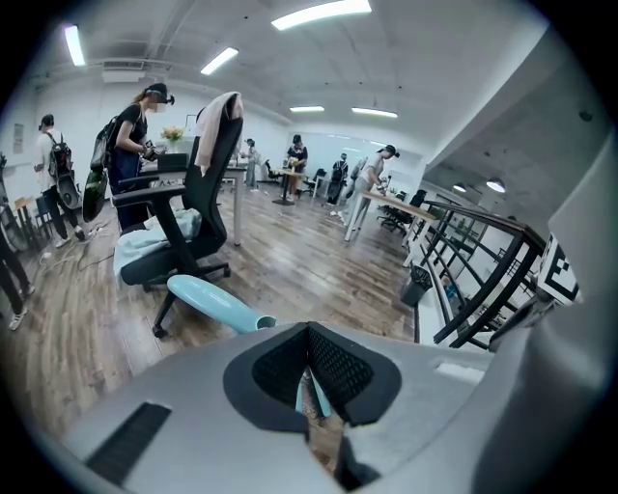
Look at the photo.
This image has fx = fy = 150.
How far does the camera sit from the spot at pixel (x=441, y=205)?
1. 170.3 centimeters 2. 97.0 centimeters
1. 170.3 centimeters
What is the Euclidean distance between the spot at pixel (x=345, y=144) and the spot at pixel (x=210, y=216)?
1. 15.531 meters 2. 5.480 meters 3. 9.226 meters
2. 5.480 meters
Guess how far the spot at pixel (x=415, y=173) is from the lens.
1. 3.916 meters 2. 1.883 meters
1. 3.916 meters
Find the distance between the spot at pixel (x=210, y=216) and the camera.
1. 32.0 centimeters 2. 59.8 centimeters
2. 59.8 centimeters
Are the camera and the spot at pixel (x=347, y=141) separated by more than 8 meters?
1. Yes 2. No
2. No
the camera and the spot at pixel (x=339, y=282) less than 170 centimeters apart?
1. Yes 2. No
1. Yes
